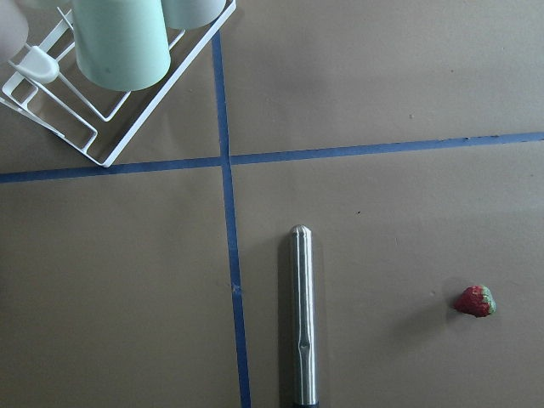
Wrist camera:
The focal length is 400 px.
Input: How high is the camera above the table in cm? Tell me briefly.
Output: The camera is 40.9 centimetres above the table.
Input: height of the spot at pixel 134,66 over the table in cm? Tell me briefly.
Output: Relative to the table, the height of the spot at pixel 134,66 is 10.9 centimetres.
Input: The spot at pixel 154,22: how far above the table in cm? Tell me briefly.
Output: Measured up from the table, the spot at pixel 154,22 is at 12.5 centimetres.
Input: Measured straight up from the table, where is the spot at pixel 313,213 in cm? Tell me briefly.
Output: The spot at pixel 313,213 is 0.0 centimetres above the table.
